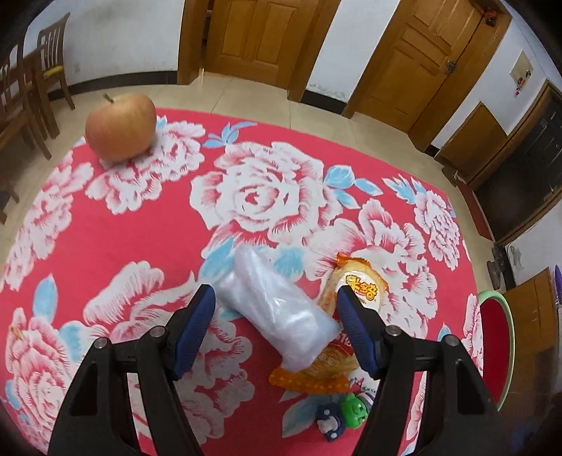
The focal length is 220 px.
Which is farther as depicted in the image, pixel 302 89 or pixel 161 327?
pixel 302 89

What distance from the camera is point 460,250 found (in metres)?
0.224

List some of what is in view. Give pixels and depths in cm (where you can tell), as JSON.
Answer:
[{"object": "orange snack pack", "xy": [333, 350], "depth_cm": 10.8}, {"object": "red flowered cloth", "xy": [140, 224], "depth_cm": 13.8}, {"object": "apple", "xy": [121, 126], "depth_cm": 12.4}, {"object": "crumpled clear bag", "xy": [277, 312]}]

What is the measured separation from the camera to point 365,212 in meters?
0.200

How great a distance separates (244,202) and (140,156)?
118 millimetres

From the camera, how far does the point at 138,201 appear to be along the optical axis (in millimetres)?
145

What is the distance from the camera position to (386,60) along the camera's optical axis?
3.862ft

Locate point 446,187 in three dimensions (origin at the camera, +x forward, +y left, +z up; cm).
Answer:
(151.9, -156.0, 41.3)

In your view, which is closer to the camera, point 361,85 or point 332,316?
point 332,316

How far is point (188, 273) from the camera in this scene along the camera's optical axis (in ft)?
0.428

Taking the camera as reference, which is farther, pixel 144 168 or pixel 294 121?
pixel 294 121

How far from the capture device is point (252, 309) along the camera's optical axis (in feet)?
0.350

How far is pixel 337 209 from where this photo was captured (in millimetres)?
192

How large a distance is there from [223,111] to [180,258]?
4.320 ft

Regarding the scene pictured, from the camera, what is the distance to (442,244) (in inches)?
8.53

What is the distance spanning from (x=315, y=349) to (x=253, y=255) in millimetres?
60

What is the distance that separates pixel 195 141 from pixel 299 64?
156.6 centimetres

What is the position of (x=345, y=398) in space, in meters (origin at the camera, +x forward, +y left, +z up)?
(0.102, -0.042, -0.106)
